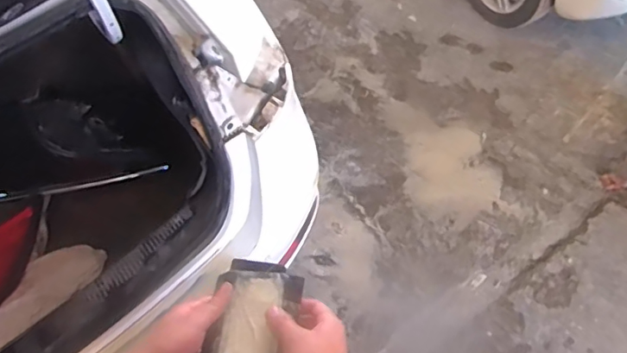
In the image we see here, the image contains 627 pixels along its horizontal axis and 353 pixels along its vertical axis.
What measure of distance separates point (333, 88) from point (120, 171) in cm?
140.9

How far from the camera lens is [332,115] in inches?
94.84

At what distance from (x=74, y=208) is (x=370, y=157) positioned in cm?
125.8

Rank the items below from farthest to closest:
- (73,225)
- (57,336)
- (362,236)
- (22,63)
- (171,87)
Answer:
1. (362,236)
2. (22,63)
3. (73,225)
4. (57,336)
5. (171,87)

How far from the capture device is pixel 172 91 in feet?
3.208

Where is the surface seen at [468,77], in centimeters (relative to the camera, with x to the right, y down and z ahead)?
(78.7, -50.4, 259.4)

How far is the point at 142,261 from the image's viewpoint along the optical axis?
3.748ft

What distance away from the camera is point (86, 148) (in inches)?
50.73

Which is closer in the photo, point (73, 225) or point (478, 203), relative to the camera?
point (73, 225)

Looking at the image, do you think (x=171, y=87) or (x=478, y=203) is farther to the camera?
(x=478, y=203)

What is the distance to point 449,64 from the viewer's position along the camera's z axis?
8.683 feet

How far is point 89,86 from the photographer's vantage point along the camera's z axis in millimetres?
1456

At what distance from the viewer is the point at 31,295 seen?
1.205m

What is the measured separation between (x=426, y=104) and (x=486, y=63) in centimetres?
45.8

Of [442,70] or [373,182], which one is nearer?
[373,182]

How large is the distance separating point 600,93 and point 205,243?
2.204 m

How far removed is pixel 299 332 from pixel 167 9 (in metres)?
0.684

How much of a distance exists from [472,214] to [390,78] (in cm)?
87.1

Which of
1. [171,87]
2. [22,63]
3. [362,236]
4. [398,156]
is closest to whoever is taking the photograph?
[171,87]

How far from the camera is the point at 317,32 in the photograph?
2794mm

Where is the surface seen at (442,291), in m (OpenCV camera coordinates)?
(0.472, 0.413, 1.913)

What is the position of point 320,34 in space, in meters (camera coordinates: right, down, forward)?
(0.044, -0.765, 2.780)

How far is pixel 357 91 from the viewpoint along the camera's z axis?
99.13 inches
